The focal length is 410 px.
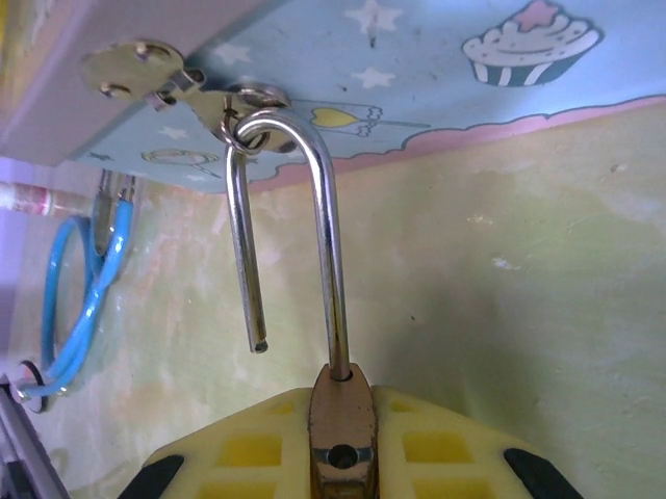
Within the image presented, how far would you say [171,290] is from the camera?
7.55 inches

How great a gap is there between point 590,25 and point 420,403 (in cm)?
6.9

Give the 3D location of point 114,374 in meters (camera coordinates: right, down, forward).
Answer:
(-0.127, 0.072, 0.230)

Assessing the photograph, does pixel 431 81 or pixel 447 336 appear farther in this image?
pixel 447 336

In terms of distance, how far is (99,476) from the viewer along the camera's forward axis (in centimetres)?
23.0

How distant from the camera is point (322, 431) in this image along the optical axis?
72 mm

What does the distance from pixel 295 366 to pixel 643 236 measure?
3.71 inches

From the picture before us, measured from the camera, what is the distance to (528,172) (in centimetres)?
8.2

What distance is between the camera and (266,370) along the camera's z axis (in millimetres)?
135

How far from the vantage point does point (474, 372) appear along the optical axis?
0.086m

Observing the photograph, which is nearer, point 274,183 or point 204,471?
point 204,471

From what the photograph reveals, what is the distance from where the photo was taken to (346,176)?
119 mm

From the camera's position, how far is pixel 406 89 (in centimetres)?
7.2

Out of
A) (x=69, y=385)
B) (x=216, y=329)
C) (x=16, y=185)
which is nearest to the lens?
(x=216, y=329)

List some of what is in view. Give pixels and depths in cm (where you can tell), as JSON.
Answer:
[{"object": "padlock", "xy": [333, 300], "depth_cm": 8.1}, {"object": "hasp ring", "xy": [250, 109]}]

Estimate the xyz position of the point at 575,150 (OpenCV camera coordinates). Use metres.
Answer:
(0.046, -0.019, 0.077)

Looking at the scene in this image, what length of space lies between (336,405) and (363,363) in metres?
0.030

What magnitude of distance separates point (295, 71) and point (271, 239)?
0.079 metres
